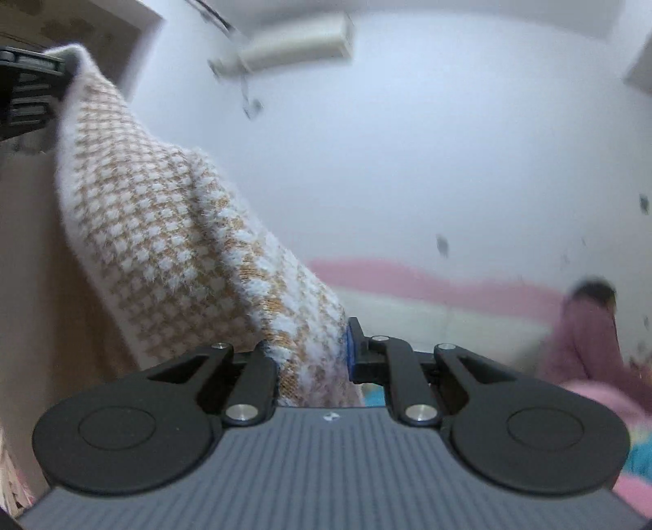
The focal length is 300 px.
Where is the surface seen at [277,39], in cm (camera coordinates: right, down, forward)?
(-34.1, -154.1, 173.6)

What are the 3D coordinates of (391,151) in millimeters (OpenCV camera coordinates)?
(352, -566, 1543)

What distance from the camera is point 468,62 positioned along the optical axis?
138.6cm

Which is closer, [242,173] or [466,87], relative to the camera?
[466,87]

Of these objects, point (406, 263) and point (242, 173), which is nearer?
point (406, 263)

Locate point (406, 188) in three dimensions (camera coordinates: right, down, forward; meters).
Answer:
(0.411, -0.350, 1.496)

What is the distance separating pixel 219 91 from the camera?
193.5 centimetres

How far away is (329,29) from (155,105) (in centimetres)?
120.2

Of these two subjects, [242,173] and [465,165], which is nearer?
[465,165]

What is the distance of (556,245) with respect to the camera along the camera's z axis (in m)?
1.17

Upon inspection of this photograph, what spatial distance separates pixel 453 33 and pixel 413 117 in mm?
734

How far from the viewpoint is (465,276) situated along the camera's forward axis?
1.33 metres

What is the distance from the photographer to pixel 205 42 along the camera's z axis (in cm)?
169.3

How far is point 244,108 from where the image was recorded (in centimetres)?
199.7

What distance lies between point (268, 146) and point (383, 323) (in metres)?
1.29

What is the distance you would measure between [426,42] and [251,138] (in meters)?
1.33

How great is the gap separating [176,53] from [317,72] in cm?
98.9

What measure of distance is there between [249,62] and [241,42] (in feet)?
0.85

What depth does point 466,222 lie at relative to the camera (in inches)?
53.57

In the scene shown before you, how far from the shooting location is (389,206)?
152.3 cm

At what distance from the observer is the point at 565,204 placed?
1156mm
